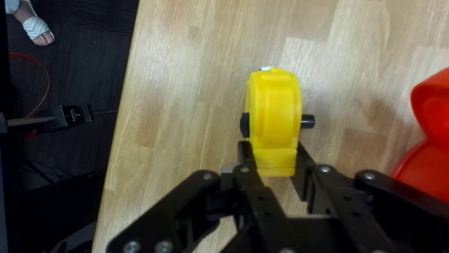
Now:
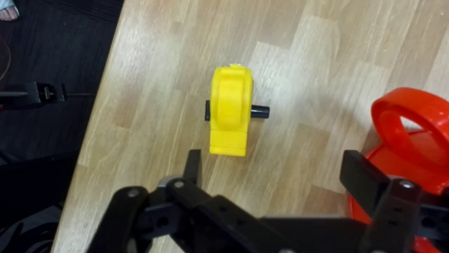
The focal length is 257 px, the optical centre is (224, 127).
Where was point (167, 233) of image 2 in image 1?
on the gripper
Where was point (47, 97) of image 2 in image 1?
[74, 119]
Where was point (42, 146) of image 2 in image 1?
[84, 160]
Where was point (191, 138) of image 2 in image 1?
[220, 154]
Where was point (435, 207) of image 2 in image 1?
on the gripper
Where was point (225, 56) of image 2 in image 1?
[251, 59]
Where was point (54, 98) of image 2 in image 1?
[82, 119]
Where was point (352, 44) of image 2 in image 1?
[406, 26]
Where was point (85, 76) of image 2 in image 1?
[117, 91]
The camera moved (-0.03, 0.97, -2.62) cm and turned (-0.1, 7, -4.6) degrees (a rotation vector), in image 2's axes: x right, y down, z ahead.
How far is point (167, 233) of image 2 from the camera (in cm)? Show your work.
In image 1: it moves with the camera, so can't triangulate
Estimated depth ~ 11.7 cm
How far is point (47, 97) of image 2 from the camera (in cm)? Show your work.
In image 1: (74, 119)
Lens distortion: small
Corrected for the turn = (74, 119) rotated by (0.1, -7, 4.6) degrees = (30, 103)
Parallax in x = 30 - 47 = -17 px
Pixels from centre = 30 - 224 = -194 px
Depth = (focal length * move right - pixels from centre * move ahead) / parallax = (257 * (-0.03) - (-194) * (-2.62)) / (-17) = (-7.71 - 508.28) / (-17) = -515.99 / (-17) = 30.4 cm
